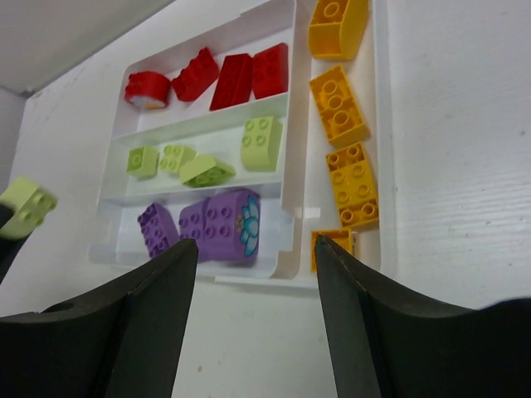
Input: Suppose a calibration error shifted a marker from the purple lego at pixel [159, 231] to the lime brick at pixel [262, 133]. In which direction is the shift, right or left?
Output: right
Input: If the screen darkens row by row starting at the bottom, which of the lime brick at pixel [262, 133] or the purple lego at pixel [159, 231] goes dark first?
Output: the purple lego
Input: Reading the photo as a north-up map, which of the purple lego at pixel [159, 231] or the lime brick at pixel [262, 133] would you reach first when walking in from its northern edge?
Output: the lime brick
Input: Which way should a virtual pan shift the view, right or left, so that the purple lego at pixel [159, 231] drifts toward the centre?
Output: left
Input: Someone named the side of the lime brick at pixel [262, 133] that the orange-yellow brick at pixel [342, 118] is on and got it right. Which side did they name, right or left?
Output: right
